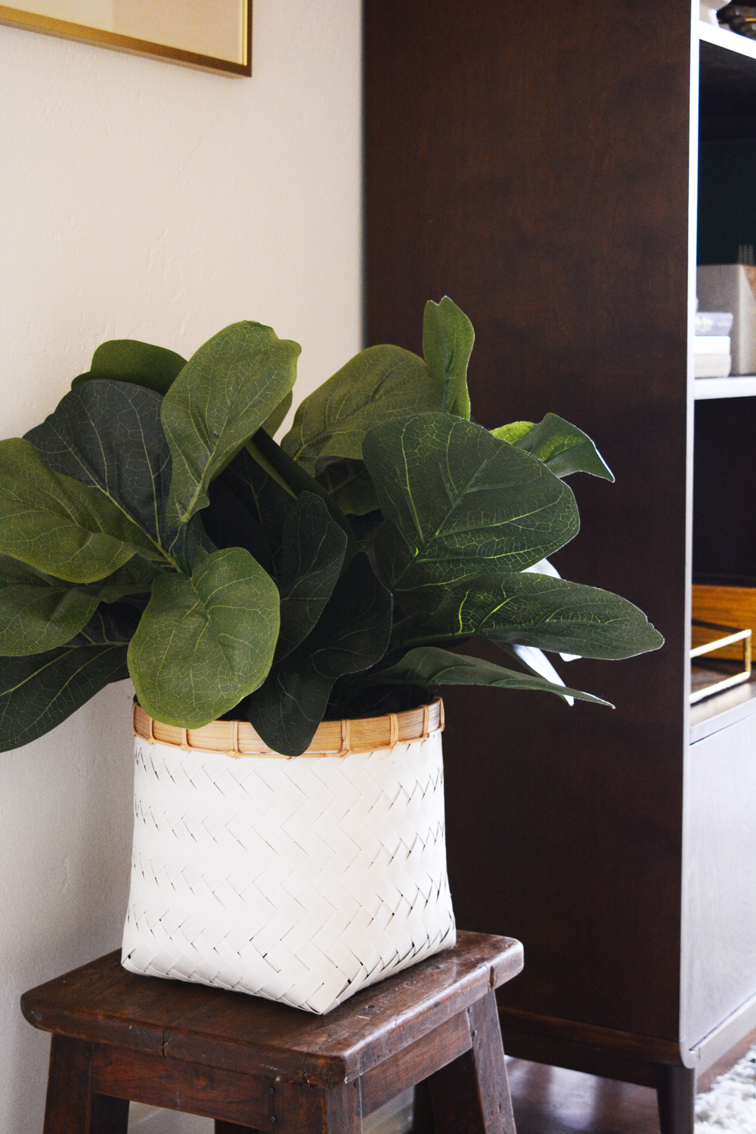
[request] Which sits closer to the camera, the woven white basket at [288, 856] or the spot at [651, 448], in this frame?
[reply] woven white basket at [288, 856]
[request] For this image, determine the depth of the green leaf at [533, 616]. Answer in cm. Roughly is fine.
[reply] 143
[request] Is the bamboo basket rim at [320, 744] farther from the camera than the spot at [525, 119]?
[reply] nope
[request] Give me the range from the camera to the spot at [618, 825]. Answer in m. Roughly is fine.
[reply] 1.92
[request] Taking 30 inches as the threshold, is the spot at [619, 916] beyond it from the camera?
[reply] yep
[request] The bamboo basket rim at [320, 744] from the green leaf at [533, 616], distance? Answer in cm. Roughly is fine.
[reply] 20
